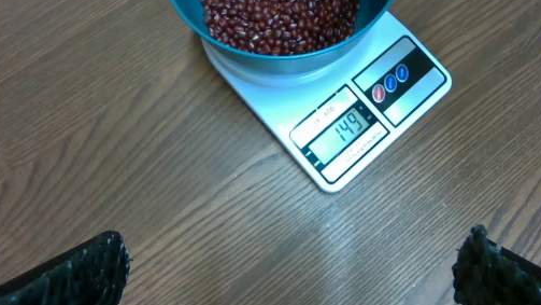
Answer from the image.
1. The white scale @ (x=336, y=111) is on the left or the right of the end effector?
Right, that's it.
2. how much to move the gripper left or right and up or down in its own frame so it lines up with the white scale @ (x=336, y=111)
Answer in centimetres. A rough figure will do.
Go 3 cm to the right and 4 cm down.
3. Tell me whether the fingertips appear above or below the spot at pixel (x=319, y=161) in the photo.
In the photo, the fingertips are below the spot at pixel (x=319, y=161).
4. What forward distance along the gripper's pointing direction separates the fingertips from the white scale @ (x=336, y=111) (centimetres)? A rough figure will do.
Estimated 20 cm.
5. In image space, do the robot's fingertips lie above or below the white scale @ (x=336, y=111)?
In the picture, the robot's fingertips are below the white scale @ (x=336, y=111).
